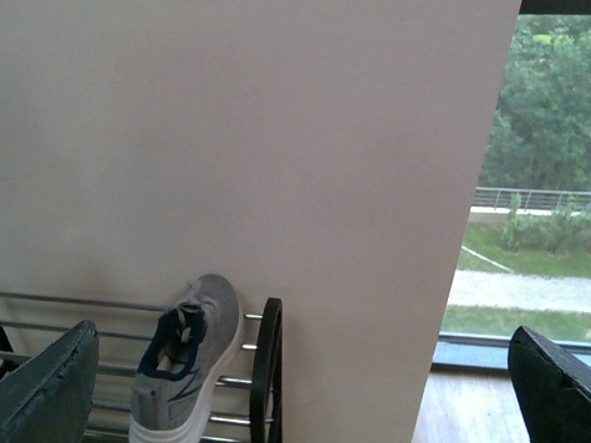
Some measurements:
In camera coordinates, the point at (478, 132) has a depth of 55.3 centimeters.
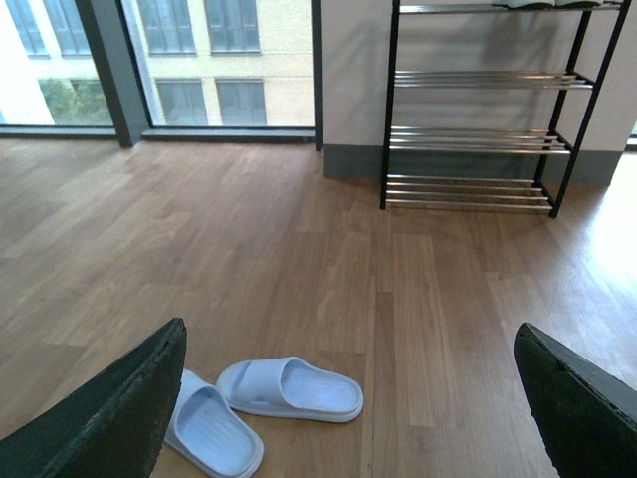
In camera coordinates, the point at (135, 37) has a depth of 181.8 centimeters.
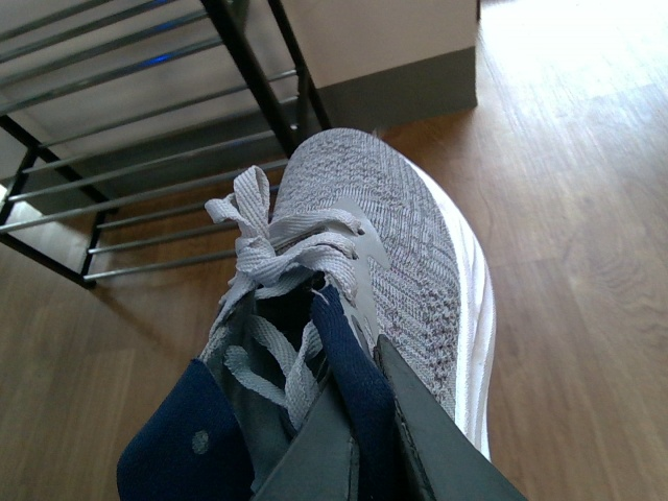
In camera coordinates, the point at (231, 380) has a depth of 10.7 centimeters.
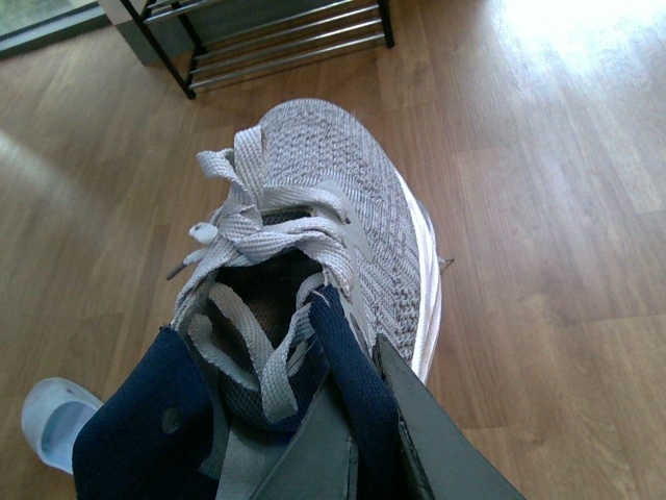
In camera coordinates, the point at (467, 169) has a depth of 69.9 centimeters.
